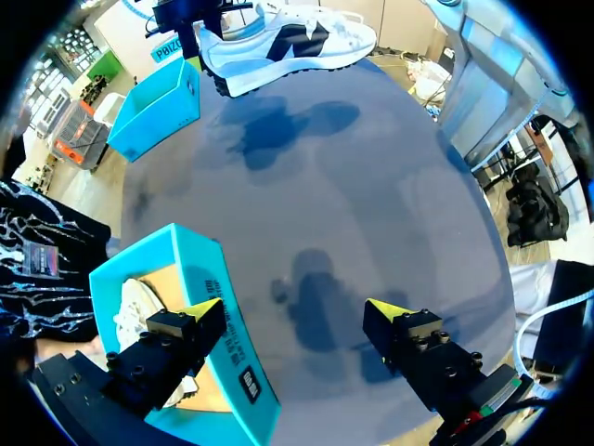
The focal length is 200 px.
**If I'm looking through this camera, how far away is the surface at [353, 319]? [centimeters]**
about 30.6 cm

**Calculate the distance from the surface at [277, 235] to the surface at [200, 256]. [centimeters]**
about 14.4 cm

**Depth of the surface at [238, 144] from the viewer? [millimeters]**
about 429 mm

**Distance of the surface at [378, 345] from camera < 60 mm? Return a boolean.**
false

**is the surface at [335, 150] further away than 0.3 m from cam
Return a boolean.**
true

